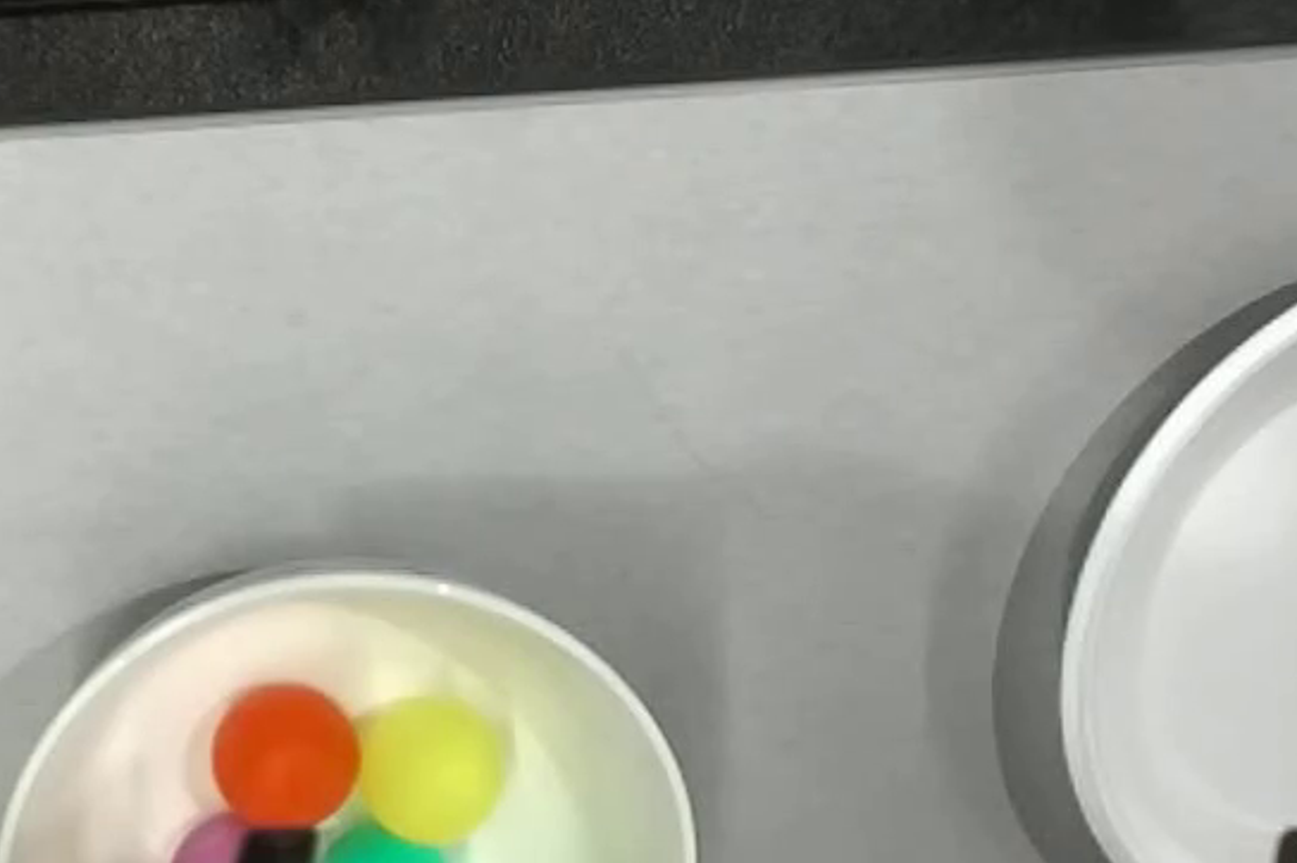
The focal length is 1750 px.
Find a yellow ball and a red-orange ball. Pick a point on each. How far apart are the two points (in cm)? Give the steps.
Yellow ball: pixel (432, 744), depth ≈ 46.4 cm
Red-orange ball: pixel (284, 733), depth ≈ 45.5 cm
Gap in the image plane ≈ 3.9 cm
Depth gap = 46.4 - 45.5 = 0.9 cm
Distance = sqrt(gap in the image plane^2 + depth gap^2) = sqrt(3.9^2 + 0.9^2) = 4.0 cm
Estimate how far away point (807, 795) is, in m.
0.53
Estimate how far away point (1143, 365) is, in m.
0.49
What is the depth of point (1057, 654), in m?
0.50
